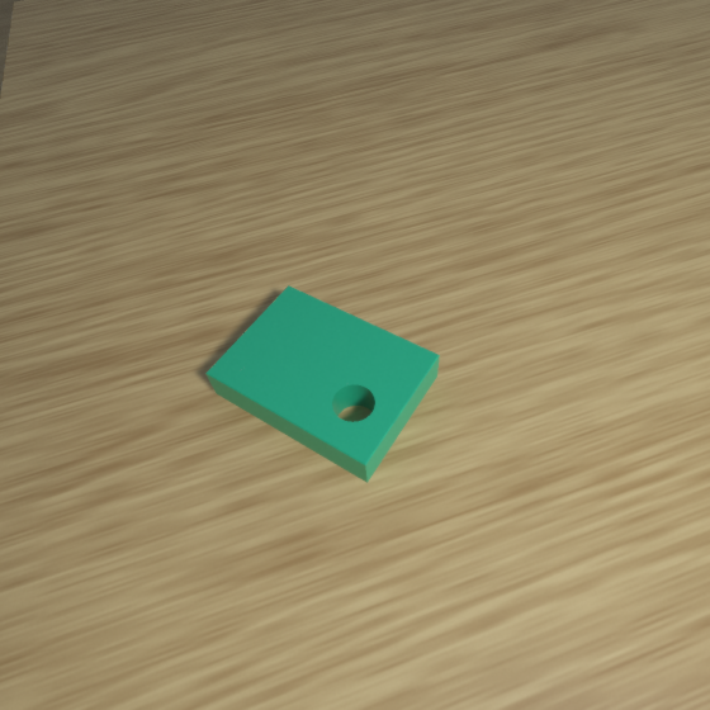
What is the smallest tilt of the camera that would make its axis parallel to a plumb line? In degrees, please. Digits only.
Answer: 36
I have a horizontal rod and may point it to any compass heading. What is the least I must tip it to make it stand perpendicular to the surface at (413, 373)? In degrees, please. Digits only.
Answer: 90
